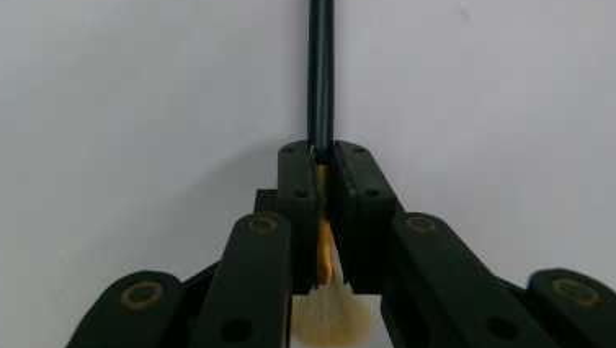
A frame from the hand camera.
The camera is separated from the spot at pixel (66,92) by 105 millimetres.
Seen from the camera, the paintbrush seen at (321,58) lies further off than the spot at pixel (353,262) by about 24 millimetres.
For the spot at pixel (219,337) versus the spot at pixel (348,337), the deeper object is the spot at pixel (348,337).
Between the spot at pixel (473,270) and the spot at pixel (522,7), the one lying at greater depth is the spot at pixel (522,7).
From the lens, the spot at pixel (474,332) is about 49 millimetres away.
